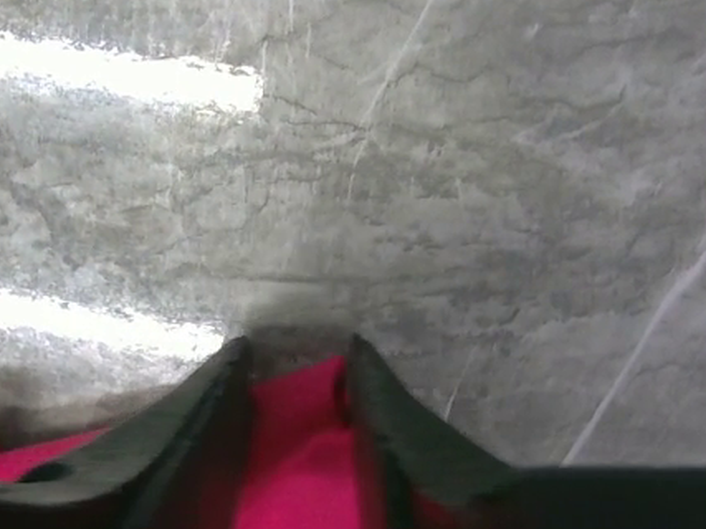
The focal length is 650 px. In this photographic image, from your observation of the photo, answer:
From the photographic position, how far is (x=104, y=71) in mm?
135

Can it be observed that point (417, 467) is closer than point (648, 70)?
Yes

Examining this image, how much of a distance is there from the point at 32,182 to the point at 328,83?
2.74 inches

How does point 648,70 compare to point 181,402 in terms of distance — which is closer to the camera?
point 181,402

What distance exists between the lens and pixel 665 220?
140 mm

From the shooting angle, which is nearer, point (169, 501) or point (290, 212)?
point (169, 501)

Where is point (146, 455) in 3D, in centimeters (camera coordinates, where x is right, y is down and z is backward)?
(-2.6, 2.4, -7.9)

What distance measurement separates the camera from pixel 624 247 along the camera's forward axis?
0.466 ft

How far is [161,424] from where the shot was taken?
9.1cm

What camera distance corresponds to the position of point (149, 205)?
5.61 inches

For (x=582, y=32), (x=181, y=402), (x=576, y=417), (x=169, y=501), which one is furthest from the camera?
(x=576, y=417)

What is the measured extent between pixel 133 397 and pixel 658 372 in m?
0.123

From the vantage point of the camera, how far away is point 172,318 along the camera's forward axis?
0.150 metres

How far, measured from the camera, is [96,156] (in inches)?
5.51

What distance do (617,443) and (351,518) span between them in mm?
65

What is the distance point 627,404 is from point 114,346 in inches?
4.74

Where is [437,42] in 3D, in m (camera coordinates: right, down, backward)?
(0.017, -0.045, -0.132)

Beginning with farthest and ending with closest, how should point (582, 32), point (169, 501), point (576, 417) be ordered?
point (576, 417) > point (582, 32) > point (169, 501)

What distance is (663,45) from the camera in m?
0.131

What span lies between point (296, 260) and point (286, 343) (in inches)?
0.79

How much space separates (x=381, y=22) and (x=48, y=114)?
7.4 cm

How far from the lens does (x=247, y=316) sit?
0.488ft

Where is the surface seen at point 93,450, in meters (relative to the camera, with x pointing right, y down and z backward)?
(-0.033, 0.024, -0.082)
